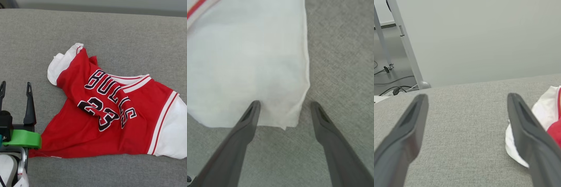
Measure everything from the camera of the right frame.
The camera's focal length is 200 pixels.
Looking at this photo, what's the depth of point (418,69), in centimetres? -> Approximately 71.8 cm
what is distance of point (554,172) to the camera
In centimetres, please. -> Approximately 6.6 cm
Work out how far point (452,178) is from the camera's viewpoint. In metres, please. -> Approximately 0.239 m
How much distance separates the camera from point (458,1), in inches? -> Approximately 22.0 in
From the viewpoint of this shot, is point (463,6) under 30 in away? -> Yes
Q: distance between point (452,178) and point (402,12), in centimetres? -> Approximately 53.6 cm
